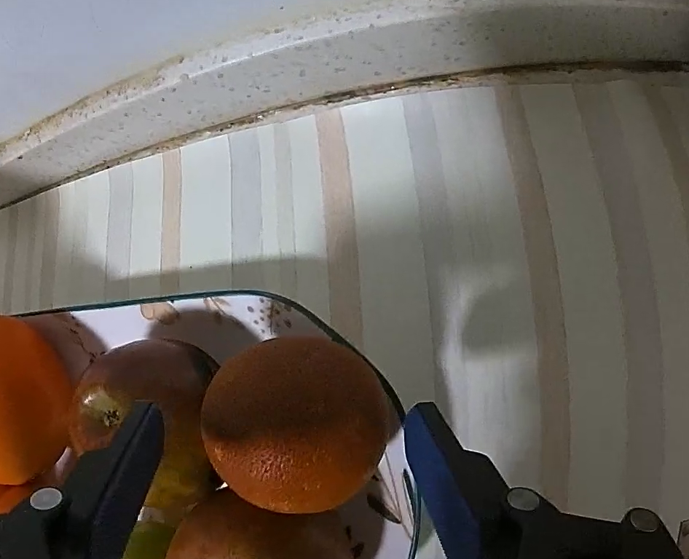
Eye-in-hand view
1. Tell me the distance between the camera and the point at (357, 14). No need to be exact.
Around 154 millimeters.
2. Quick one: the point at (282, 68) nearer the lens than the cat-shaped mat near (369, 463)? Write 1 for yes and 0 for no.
The camera can't see the cat-shaped mat from here.
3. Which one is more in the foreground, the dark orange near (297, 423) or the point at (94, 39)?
The dark orange near (297, 423) is the nearer one.
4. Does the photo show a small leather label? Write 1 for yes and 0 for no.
0
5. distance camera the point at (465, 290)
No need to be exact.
I'd say 170 millimeters.
